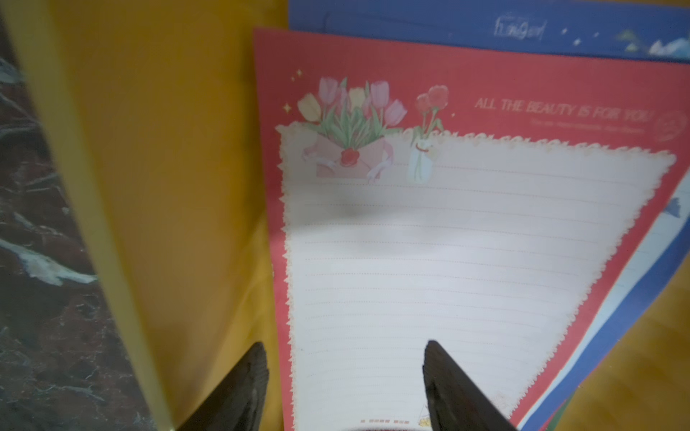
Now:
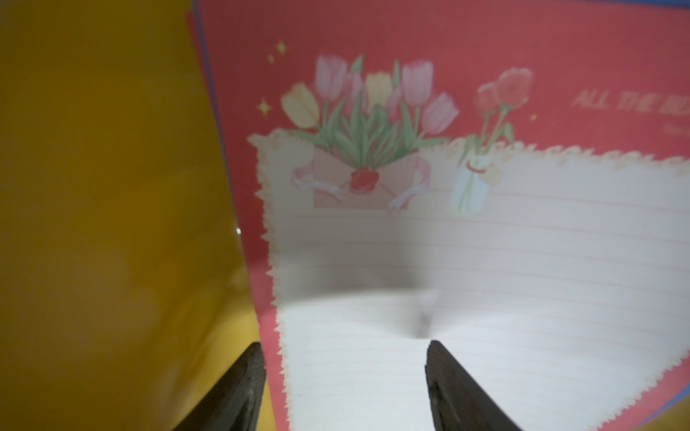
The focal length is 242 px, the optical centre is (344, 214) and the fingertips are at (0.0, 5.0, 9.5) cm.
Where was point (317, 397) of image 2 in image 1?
[316, 352]
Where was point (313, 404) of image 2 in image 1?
[313, 360]
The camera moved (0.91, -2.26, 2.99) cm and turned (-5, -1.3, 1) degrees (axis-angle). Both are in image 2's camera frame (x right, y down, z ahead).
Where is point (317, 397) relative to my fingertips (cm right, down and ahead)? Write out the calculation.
Match in image 1: (316, 352)
Lens distortion: small
With the camera's turn undone = (316, 352) rotated by (5, 1.3, -1) degrees = (325, 325)
Shift in y = 325 - 397 = -72 px
Pixels from centre = 325 - 214 = 111 px
Depth = (focal length · move down - pixels from centre · move ahead) / shift = (242 · (-2.26) - 111 · 2.99) / (-72) = (-546.92 - 331.89) / (-72) = -878.81 / (-72) = 12.2 cm
Right of the camera ≈ -1.4 cm
Down from the camera ≈ 8.7 cm
Offset = (right, down, depth) - fingertips = (-1.4, 8.7, 12.2) - (0.0, 5.0, 9.5) = (-1.4, 3.7, 2.7) cm
Between the fingers? no
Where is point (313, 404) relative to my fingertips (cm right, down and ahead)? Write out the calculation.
Match in image 1: (313, 360)
Lens distortion: small
With the camera's turn undone = (313, 360) rotated by (5, 1.3, -1) degrees = (322, 333)
Shift in y = 333 - 404 = -71 px
Pixels from centre = 333 - 214 = 119 px
Depth = (focal length · move down - pixels from centre · move ahead) / shift = (242 · (-2.26) - 119 · 2.99) / (-71) = (-546.92 - 355.81) / (-71) = -902.73 / (-71) = 12.7 cm
Right of the camera ≈ -1.6 cm
Down from the camera ≈ 9.4 cm
Offset = (right, down, depth) - fingertips = (-1.6, 9.4, 12.7) - (0.0, 5.0, 9.5) = (-1.6, 4.4, 3.2) cm
Between the fingers? no
